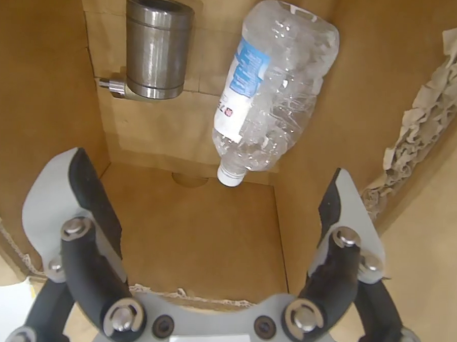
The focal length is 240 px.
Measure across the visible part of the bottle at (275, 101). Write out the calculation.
Real size ≈ 8.2 cm
Edges: (226, 80), (310, 116)
Apparent size = √((310 - 226)² + (116 - 80)²) = 91 px
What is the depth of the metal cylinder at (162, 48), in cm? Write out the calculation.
Real size ≈ 4.8 cm
Edges: (126, 43), (188, 52)
Apparent size = √((188 - 126)² + (52 - 43)²) = 63 px
Depth = focal length · real size / apparent size = 240 · 4.8 / 63 = 18.3 cm
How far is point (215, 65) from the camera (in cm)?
23.8
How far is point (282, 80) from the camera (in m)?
0.198
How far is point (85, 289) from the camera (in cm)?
6.8
